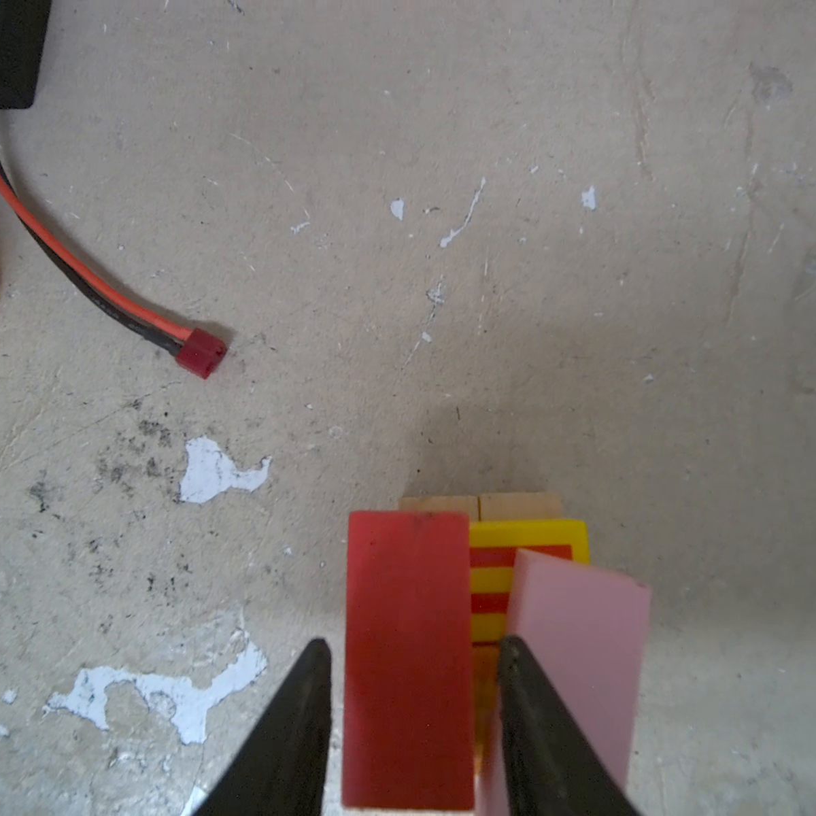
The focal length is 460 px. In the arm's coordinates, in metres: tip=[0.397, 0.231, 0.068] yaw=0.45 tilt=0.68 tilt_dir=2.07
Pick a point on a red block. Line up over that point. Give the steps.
Red block: at (407, 718)
Going straight down, the gripper lands at: (409, 652)
Gap right in the picture ≈ -0.001 m
Gap up in the picture ≈ -0.013 m
Picture right, in the arm's axes = (cos(yaw), sin(yaw)) = (cos(0.45), sin(0.45)) = (0.900, 0.435)
Picture up, in the arm's axes = (-sin(yaw), cos(yaw)) = (-0.435, 0.900)
Move = gap right × picture right + gap up × picture up = -0.001 × (0.900, 0.435) + (-0.013) × (-0.435, 0.900) = (0.005, -0.012) m
New position = tip + move = (0.397, 0.231) + (0.005, -0.012) = (0.402, 0.219) m
Distance to move = √(0.005² + (-0.012)²) = 0.013 m
Lined up before moving (within 0.02 m)? 0.013 < 0.02, so yes
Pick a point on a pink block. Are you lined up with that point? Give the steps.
Pink block: at (579, 610)
Going straight down, the gripper lands at: (409, 652)
Gap right in the picture ≈ 0.039 m
Gap up in the picture ≈ 0.009 m
Picture right, in the arm's axes = (cos(yaw), sin(yaw)) = (cos(0.45), sin(0.45)) = (0.900, 0.435)
Picture up, in the arm's axes = (-sin(yaw), cos(yaw)) = (-0.435, 0.900)
Move = gap right × picture right + gap up × picture up = 0.039 × (0.900, 0.435) + 0.009 × (-0.435, 0.900) = (0.031, 0.025) m
New position = tip + move = (0.397, 0.231) + (0.031, 0.025) = (0.428, 0.256) m
Distance to move = √(0.031² + 0.025²) = 0.040 m
Lined up (within 0.02 m)? 0.040 ≥ 0.02, so no
